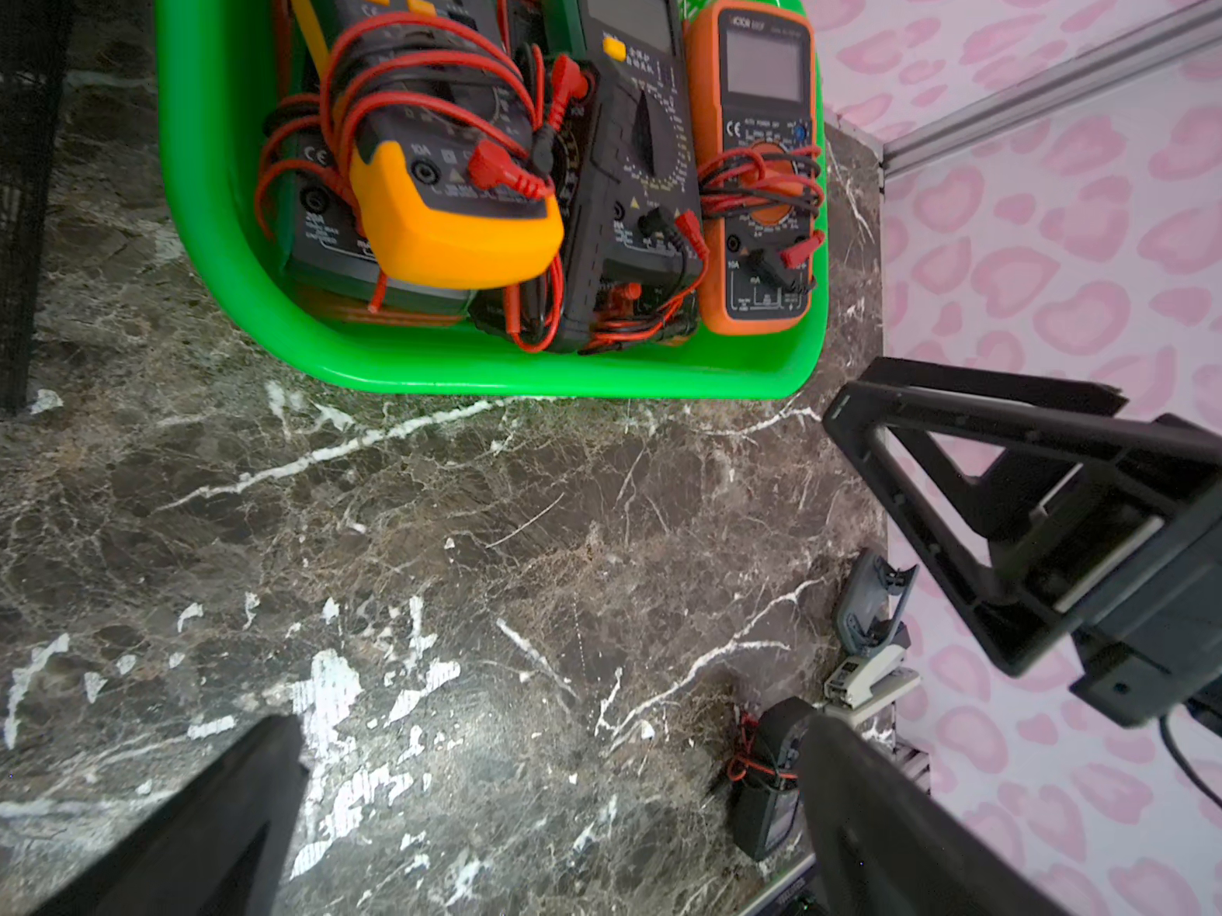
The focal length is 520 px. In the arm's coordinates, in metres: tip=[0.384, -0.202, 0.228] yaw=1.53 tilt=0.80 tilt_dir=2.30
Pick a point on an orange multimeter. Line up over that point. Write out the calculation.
Orange multimeter: pixel (751, 47)
Where the gripper would land: (303, 576)
Gap right in the image ≈ 0.208 m
Gap up in the image ≈ 0.277 m
Image right, in the arm's axes = (cos(yaw), sin(yaw)) = (cos(1.53), sin(1.53)) = (0.041, 0.999)
Image up, in the arm's axes = (-sin(yaw), cos(yaw)) = (-0.999, 0.041)
Move = gap right · image right + gap up · image up = 0.208 · (0.041, 0.999) + 0.277 · (-0.999, 0.041) = (-0.268, 0.219) m
Target = tip + move = (0.384, -0.202) + (-0.268, 0.219) = (0.116, 0.017) m
Distance to move = √((-0.268)² + 0.219²) = 0.346 m
Already lined up (within 0.02 m)? 0.346 ≥ 0.02, so no
